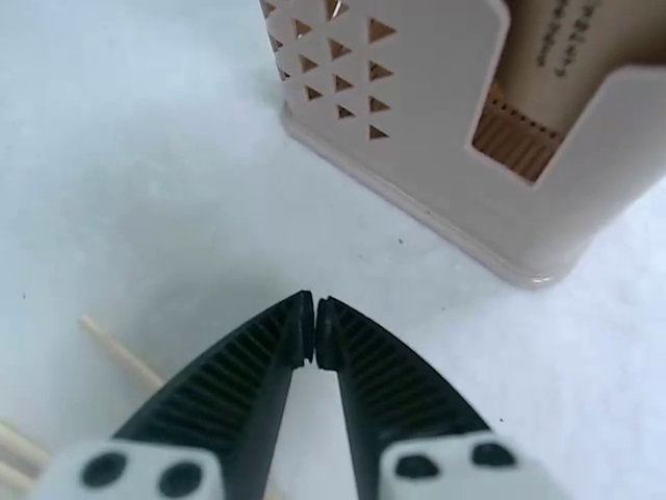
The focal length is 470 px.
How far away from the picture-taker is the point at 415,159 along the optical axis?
0.171 meters

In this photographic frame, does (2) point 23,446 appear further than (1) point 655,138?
Yes

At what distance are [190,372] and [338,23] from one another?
4.21 inches

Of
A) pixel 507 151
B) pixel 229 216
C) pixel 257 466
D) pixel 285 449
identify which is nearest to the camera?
pixel 257 466

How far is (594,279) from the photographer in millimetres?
182

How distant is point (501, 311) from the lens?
0.180m

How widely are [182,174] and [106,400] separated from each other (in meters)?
0.100

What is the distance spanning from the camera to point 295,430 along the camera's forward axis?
168 mm

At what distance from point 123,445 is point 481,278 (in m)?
0.144

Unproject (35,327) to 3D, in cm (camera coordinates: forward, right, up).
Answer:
(19.2, -11.8, -3.4)

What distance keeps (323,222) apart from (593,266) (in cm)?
10.8

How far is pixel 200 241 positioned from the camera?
202 mm

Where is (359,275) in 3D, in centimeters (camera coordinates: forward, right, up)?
(19.0, 1.3, -1.3)

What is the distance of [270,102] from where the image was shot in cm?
23.3

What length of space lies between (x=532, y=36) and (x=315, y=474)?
0.479 feet

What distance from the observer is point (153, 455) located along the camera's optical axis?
7.5 centimetres

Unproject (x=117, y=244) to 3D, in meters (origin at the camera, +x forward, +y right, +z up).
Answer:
(0.205, -0.091, 0.000)

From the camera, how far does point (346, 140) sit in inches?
7.69

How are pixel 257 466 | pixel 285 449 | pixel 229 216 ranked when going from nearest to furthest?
1. pixel 257 466
2. pixel 285 449
3. pixel 229 216

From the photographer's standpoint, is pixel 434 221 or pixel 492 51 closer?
pixel 492 51

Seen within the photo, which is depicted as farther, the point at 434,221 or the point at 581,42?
the point at 434,221

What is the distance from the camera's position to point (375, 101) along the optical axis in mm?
160

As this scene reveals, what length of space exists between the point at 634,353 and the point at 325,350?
119mm
